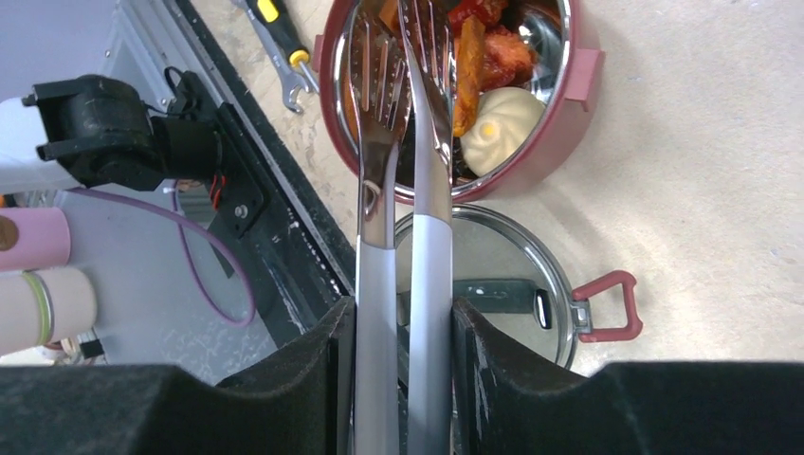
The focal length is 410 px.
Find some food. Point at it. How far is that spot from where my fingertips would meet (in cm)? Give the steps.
Where the fingertips would meet: pixel (404, 306), depth ~ 14.8 cm
Food: pixel (509, 108), depth ~ 24.3 cm
Forward = object depth - fingertip depth = 24.3 - 14.8 = 9.5 cm
Right of the fingertips ~ 6.1 cm
Down from the fingertips ~ -10.0 cm
Straight-line distance = sqrt(forward**2 + right**2 + down**2) = sqrt(9.5**2 + 6.1**2 + (-10.0)**2) = 15.1 cm
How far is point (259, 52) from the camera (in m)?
0.414
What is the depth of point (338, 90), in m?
0.245
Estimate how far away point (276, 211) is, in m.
0.415
